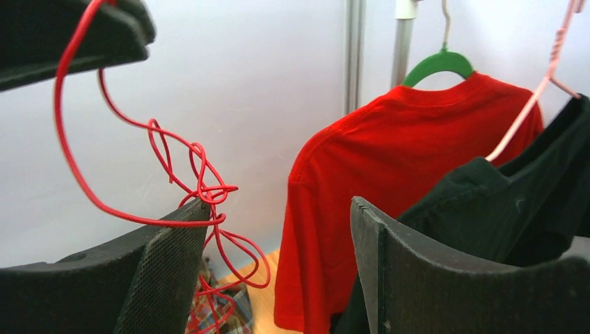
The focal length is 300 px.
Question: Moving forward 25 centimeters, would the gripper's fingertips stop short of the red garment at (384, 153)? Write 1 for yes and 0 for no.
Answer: 0

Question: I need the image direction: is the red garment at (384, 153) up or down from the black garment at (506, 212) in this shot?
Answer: Up

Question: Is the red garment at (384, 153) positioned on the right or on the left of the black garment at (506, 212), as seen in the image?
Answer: Left

